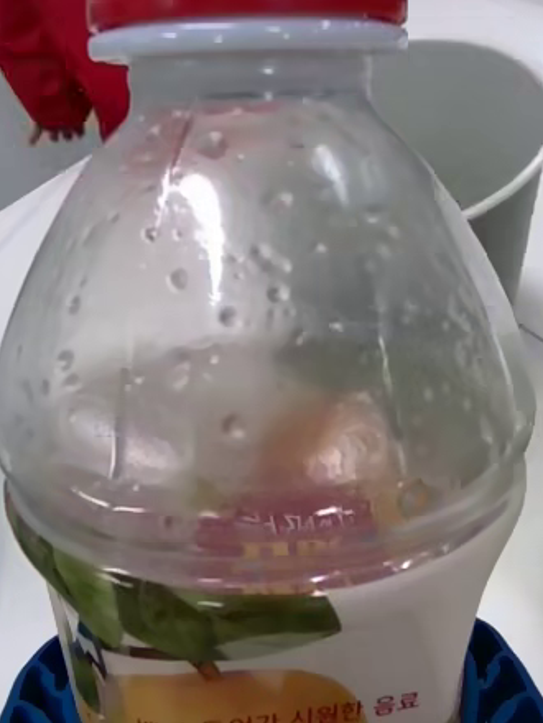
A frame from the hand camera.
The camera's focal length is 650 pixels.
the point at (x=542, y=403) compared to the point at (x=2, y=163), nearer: The point at (x=542, y=403)
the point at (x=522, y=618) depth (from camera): 41.2 centimeters
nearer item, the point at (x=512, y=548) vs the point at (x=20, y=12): The point at (x=512, y=548)
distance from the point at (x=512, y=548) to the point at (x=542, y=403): 12.6 centimeters
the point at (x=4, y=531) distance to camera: 54.2 centimeters
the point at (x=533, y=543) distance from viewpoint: 44.1 centimeters
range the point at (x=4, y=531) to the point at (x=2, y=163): 121.0 centimeters
